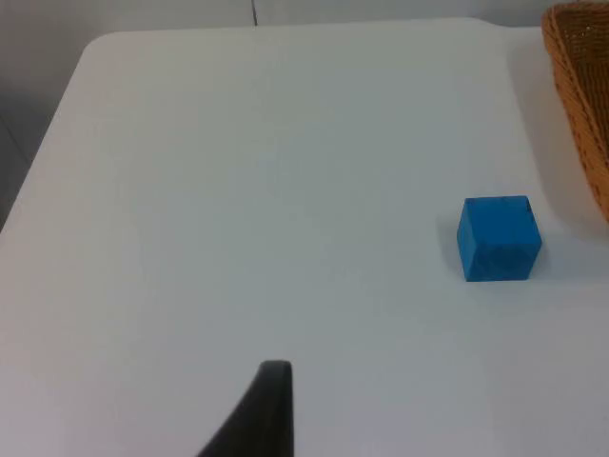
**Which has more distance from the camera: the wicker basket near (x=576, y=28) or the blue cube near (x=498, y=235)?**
the wicker basket

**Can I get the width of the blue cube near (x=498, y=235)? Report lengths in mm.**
67 mm

